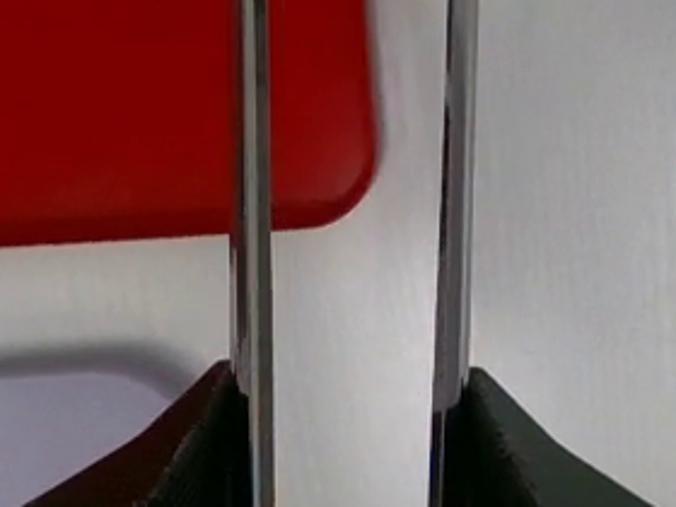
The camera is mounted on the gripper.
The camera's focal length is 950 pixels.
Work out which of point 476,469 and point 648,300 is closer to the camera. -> point 476,469
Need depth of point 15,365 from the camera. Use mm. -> 315 mm
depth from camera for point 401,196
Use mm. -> 281 mm
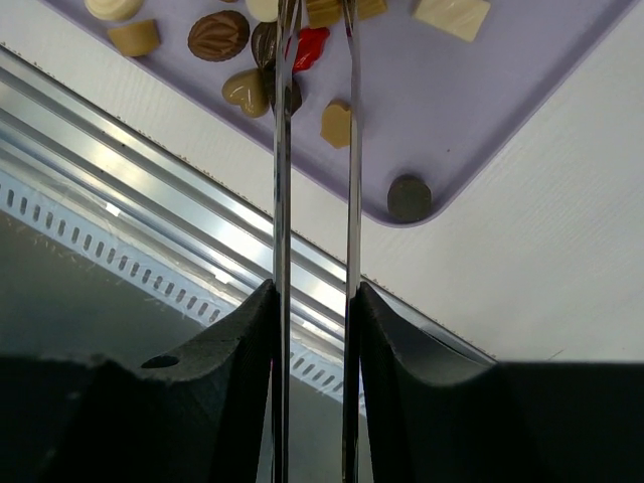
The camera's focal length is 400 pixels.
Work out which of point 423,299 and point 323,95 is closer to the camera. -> point 323,95
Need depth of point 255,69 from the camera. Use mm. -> 233 mm
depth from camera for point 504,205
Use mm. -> 258 mm
